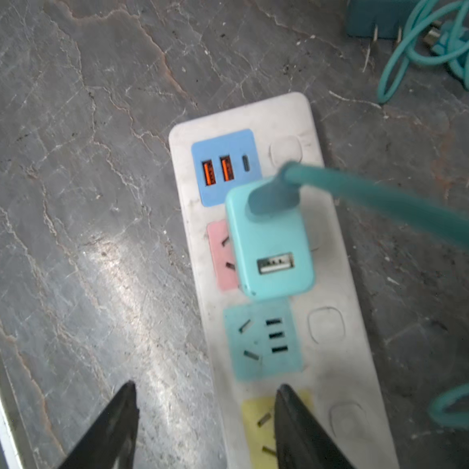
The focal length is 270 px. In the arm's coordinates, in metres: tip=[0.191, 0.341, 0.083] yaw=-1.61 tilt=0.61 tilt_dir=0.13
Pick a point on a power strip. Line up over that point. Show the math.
Power strip: at (294, 340)
Going straight down, the gripper lands at: (213, 359)
Error right in the picture ≈ 0.040 m
Error up in the picture ≈ 0.009 m
Picture right, in the arm's axes = (cos(yaw), sin(yaw)) = (cos(-1.61), sin(-1.61)) = (-0.039, -0.999)
Picture up, in the arm's axes = (-sin(yaw), cos(yaw)) = (0.999, -0.039)
Move = error right · picture right + error up · picture up = 0.040 · (-0.039, -0.999) + 0.009 · (0.999, -0.039) = (0.007, -0.040) m
Target = tip + move = (0.191, 0.341) + (0.007, -0.040) = (0.198, 0.301) m
Length of the move = √(0.007² + (-0.040)²) = 0.041 m
Already lined up (within 0.02 m)? 0.041 ≥ 0.02, so no
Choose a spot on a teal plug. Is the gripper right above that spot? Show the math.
Teal plug: at (270, 243)
Going straight down, the gripper lands at: (213, 359)
Error right in the picture ≈ 0.024 m
Error up in the picture ≈ 0.049 m
Picture right, in the arm's axes = (cos(yaw), sin(yaw)) = (cos(-1.61), sin(-1.61)) = (-0.039, -0.999)
Picture up, in the arm's axes = (-sin(yaw), cos(yaw)) = (0.999, -0.039)
Move = error right · picture right + error up · picture up = 0.024 · (-0.039, -0.999) + 0.049 · (0.999, -0.039) = (0.048, -0.026) m
Target = tip + move = (0.191, 0.341) + (0.048, -0.026) = (0.239, 0.315) m
Length of the move = √(0.048² + (-0.026)²) = 0.055 m
Lined up (within 0.02 m)? 0.055 ≥ 0.02, so no
